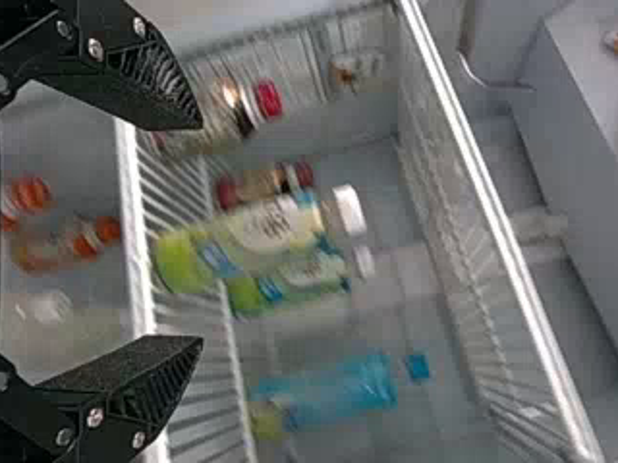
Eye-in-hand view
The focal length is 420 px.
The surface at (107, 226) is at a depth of 0.595 m.
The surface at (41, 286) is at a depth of 0.651 m.
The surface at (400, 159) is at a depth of 0.687 m.
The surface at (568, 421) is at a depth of 0.262 m.
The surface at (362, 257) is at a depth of 0.496 m.
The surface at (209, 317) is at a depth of 0.468 m.
